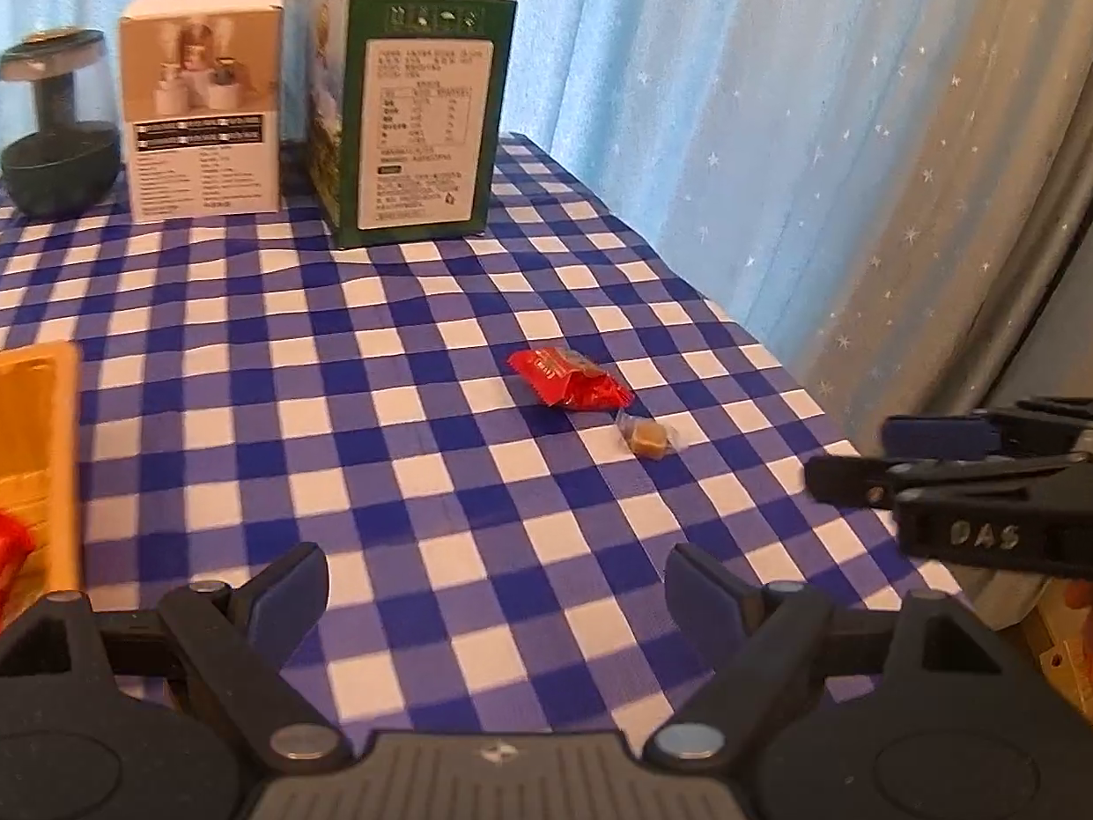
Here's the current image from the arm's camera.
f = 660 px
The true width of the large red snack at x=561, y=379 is 3 centimeters.
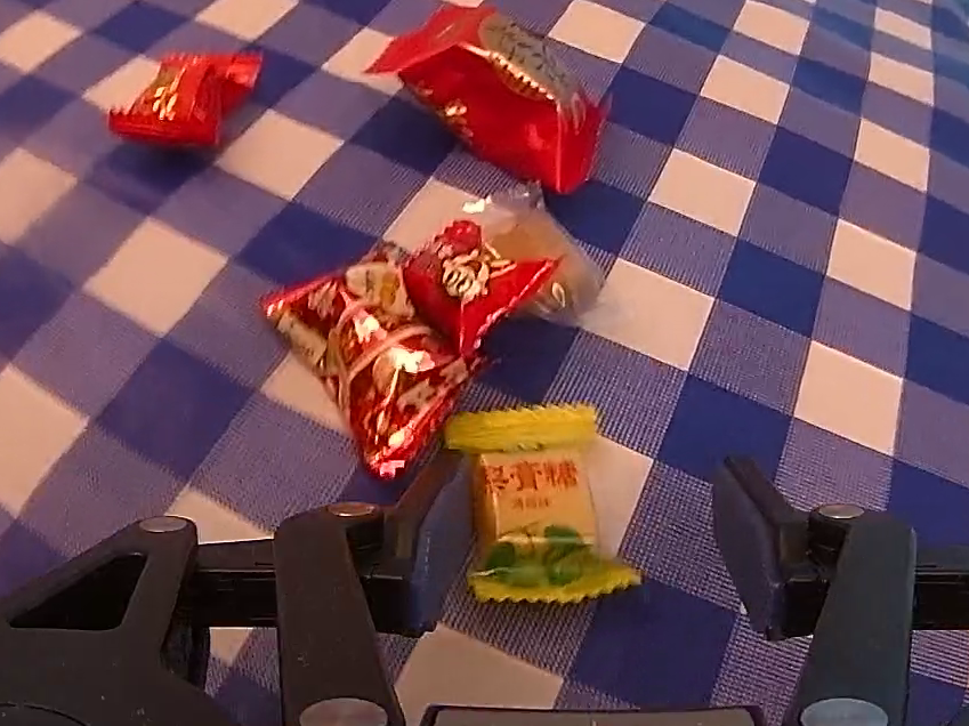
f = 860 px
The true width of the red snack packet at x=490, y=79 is 4 centimeters.
